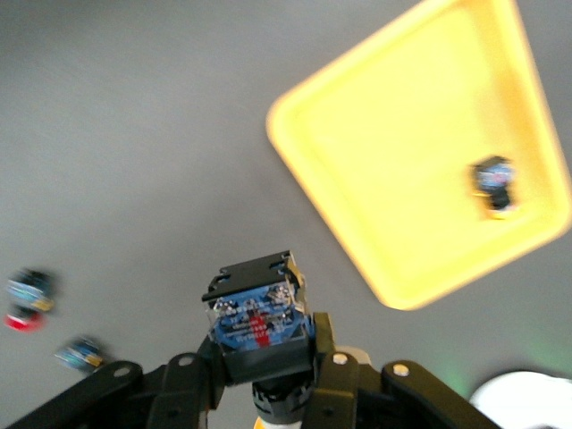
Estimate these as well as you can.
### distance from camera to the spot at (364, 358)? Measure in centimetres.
15.2 centimetres.

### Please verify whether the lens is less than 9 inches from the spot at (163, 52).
No.

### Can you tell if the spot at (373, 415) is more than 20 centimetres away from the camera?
No.

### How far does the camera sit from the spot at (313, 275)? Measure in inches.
19.2 inches.

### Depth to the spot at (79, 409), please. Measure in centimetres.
9.3 centimetres.

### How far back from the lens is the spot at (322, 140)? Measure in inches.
15.8 inches.

